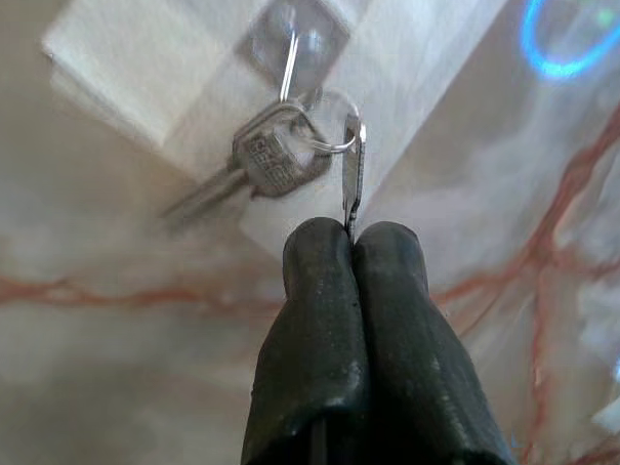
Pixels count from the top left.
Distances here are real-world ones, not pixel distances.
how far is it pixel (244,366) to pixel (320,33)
It comes to 5 inches.
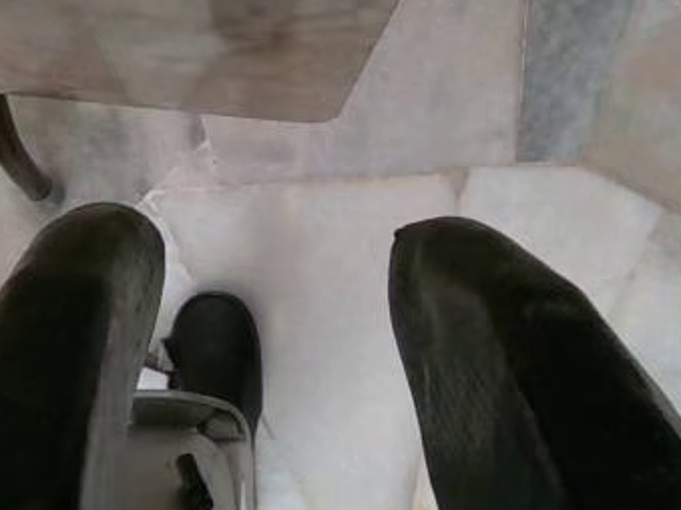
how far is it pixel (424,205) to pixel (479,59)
It comes to 5 inches.
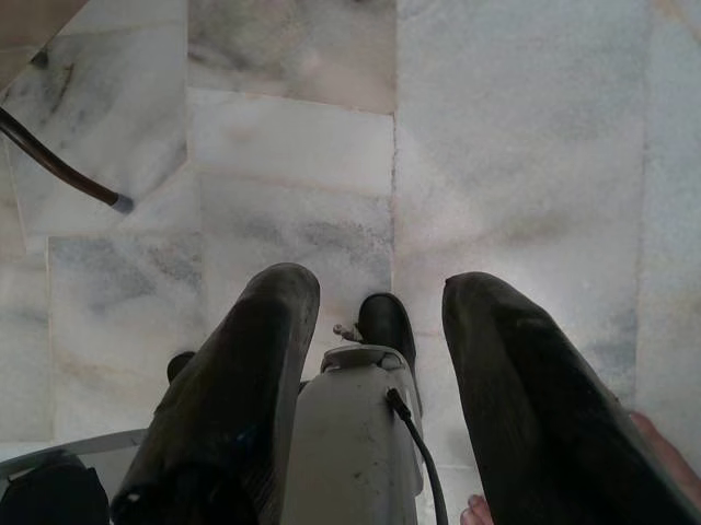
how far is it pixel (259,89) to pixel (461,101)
It comes to 12 inches.
